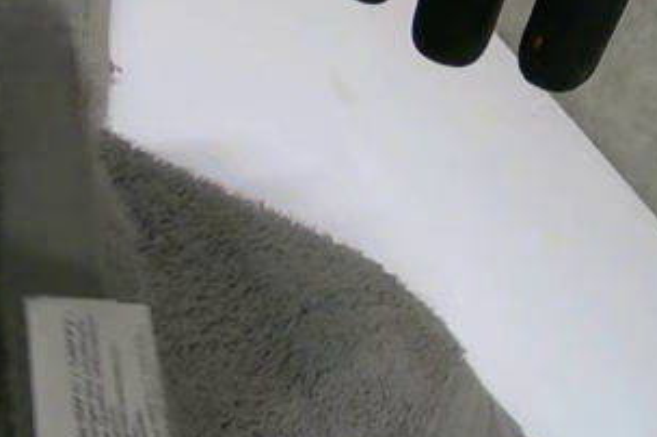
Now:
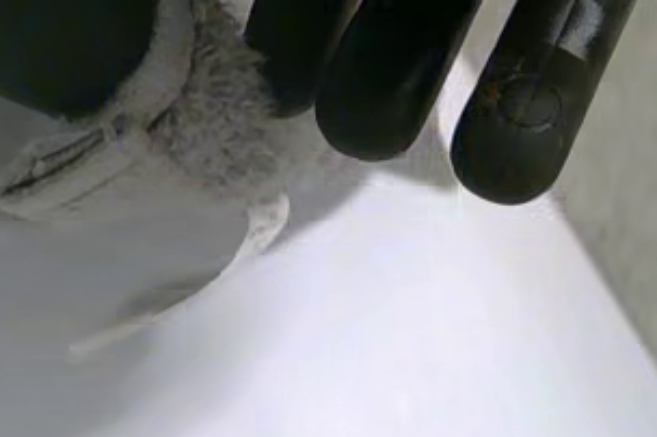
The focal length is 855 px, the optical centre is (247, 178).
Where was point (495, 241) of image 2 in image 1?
out of view
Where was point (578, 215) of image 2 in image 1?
out of view
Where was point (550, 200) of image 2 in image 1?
out of view
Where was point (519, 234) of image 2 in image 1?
out of view
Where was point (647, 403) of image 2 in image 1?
out of view
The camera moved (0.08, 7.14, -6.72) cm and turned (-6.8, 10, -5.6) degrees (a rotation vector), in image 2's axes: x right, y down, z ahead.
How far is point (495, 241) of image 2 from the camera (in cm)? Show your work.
Same point in image 1: out of view, so can't triangulate
Depth by eye ≈ 48.5 cm
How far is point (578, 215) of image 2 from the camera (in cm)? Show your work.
Same point in image 1: out of view, so can't triangulate
Depth by eye ≈ 62.8 cm
